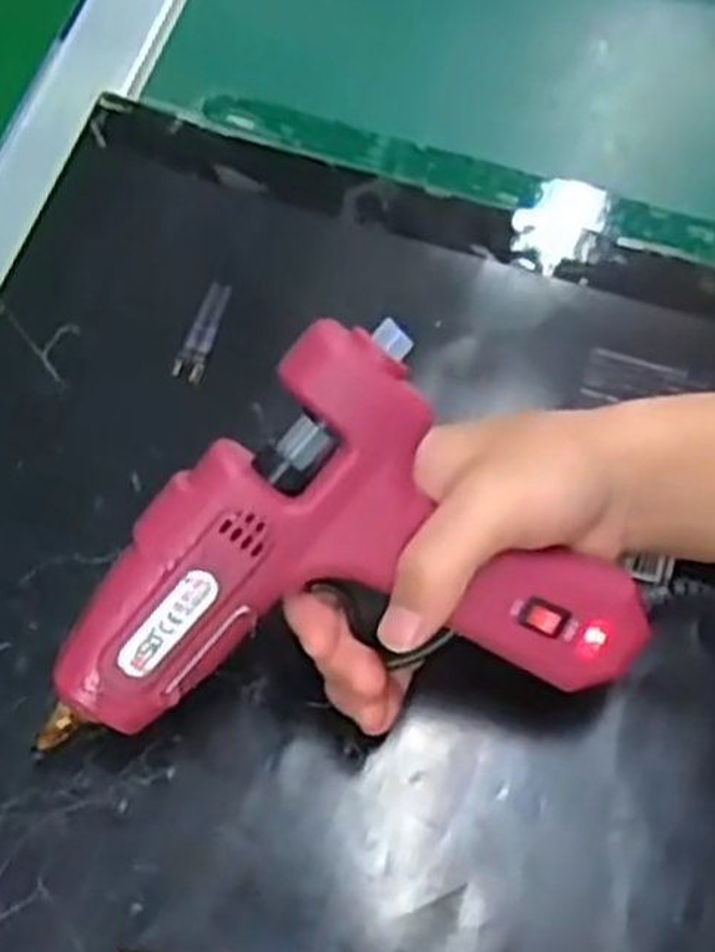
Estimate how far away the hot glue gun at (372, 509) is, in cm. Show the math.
Endpoints: (53, 672), (645, 609)
Physical size ≈ 18.7 cm
Apparent size = √((645 - 53)² + (672 - 609)²) = 595 px
Focal length ≈ 1090 px
Depth = focal length × physical size / apparent size = 1090 × 18.7 / 595 = 34.3 cm
